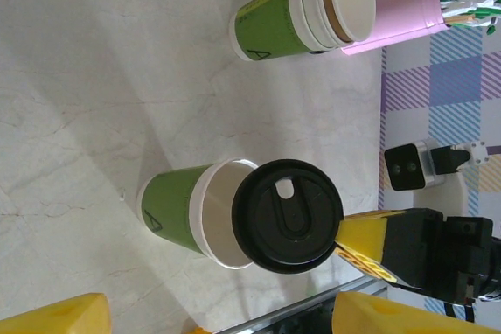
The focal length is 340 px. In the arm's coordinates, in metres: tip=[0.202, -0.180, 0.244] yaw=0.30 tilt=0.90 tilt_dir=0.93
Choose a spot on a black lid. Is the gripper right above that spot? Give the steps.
Black lid: at (286, 216)
Spot straight below the gripper: (2, 235)
Error right in the picture ≈ 0.145 m
Error up in the picture ≈ 0.013 m
Picture right, in the arm's axes = (cos(yaw), sin(yaw)) = (cos(0.30), sin(0.30)) = (0.955, 0.296)
Picture up, in the arm's axes = (-sin(yaw), cos(yaw)) = (-0.296, 0.955)
Move = error right * picture right + error up * picture up = 0.145 * (0.955, 0.296) + 0.013 * (-0.296, 0.955) = (0.135, 0.055) m
Target = tip + move = (0.202, -0.180) + (0.135, 0.055) = (0.337, -0.125) m
Length of the move = sqrt(0.135^2 + 0.055^2) = 0.146 m
Lined up (within 0.02 m)? 0.146 >= 0.02, so no
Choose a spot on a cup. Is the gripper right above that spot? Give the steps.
Cup: at (177, 214)
Spot straight below the gripper: (2, 235)
Error right in the picture ≈ 0.101 m
Error up in the picture ≈ 0.014 m
Picture right, in the arm's axes = (cos(yaw), sin(yaw)) = (cos(0.30), sin(0.30)) = (0.955, 0.296)
Picture up, in the arm's axes = (-sin(yaw), cos(yaw)) = (-0.296, 0.955)
Move = error right * picture right + error up * picture up = 0.101 * (0.955, 0.296) + 0.014 * (-0.296, 0.955) = (0.092, 0.043) m
Target = tip + move = (0.202, -0.180) + (0.092, 0.043) = (0.294, -0.137) m
Length of the move = sqrt(0.092^2 + 0.043^2) = 0.102 m
Lined up (within 0.02 m)? 0.102 >= 0.02, so no
